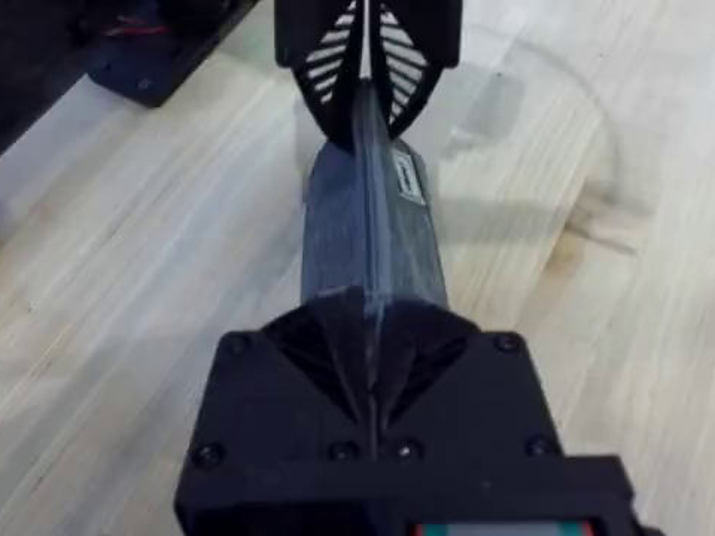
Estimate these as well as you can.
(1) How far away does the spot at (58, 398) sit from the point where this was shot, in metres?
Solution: Looks like 0.308 metres.
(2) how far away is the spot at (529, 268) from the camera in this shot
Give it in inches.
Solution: The spot at (529, 268) sits about 12.9 inches away.
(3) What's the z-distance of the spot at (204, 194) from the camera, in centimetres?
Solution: About 36.1 centimetres from the camera.
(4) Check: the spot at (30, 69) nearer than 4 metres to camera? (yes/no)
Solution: Yes
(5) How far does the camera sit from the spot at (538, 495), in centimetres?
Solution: The depth is 10.3 centimetres.
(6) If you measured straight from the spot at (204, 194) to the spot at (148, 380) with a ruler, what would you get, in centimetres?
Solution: My estimate is 12.4 centimetres.
